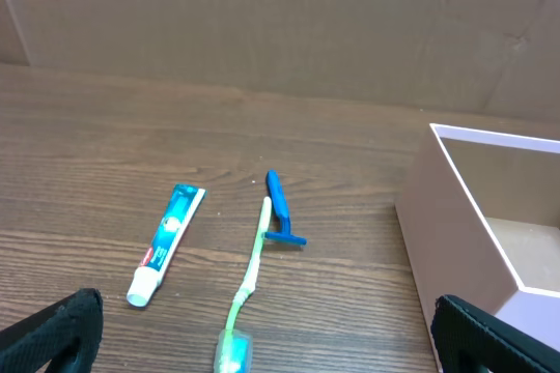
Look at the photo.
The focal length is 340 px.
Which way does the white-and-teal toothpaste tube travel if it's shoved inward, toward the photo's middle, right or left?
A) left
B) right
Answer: B) right
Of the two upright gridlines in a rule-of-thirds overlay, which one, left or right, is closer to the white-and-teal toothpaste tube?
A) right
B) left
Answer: B) left
